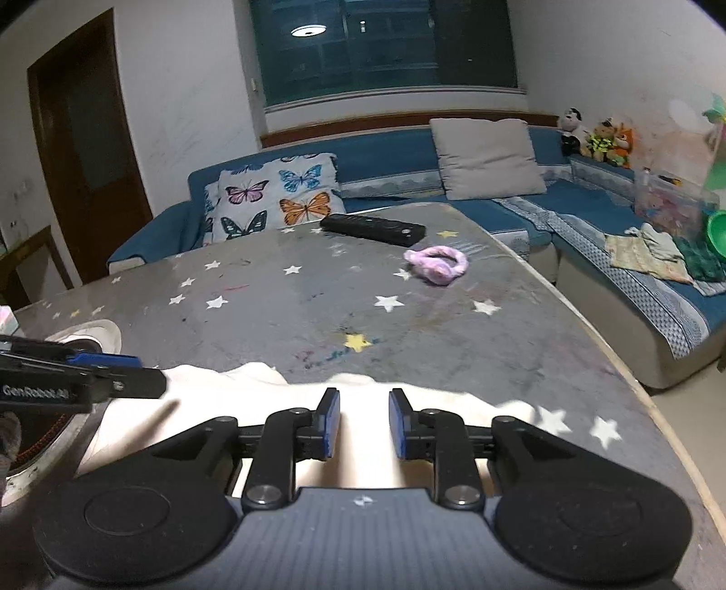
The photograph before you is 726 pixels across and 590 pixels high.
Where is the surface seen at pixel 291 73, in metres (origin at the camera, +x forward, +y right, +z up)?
(1.968, -0.523, 1.757)

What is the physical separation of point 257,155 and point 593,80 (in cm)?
208.6

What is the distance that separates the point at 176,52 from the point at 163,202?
0.96 metres

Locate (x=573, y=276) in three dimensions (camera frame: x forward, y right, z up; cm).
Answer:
(117.5, 85.7, 15.2)

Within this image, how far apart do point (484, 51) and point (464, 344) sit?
9.611 ft

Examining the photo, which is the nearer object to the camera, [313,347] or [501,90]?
[313,347]

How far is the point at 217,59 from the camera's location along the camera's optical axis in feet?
4.47

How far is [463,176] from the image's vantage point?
5.234 ft

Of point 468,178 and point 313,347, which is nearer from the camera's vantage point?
point 313,347

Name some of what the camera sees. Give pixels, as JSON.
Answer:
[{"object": "cloth", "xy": [254, 400]}]

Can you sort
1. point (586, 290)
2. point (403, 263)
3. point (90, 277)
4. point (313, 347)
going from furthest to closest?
point (90, 277), point (586, 290), point (403, 263), point (313, 347)

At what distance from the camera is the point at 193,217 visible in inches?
61.99

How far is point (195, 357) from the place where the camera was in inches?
10.91

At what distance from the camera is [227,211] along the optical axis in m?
1.40

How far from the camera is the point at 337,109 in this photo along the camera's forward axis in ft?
6.55

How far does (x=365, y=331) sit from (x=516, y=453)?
216mm

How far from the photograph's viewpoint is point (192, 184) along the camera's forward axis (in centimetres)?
163.1

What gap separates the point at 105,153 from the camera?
5.273ft
